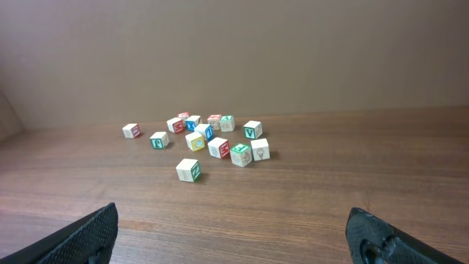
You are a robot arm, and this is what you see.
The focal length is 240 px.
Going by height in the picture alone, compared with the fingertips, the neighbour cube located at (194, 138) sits higher.
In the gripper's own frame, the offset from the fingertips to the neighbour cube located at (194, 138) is 8.4 cm to the left, 15.8 cm down and 38.9 cm forward.
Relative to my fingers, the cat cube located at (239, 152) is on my right.
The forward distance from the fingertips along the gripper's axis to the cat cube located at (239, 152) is 30.3 cm.
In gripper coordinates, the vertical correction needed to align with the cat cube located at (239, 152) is 14.3 cm down.
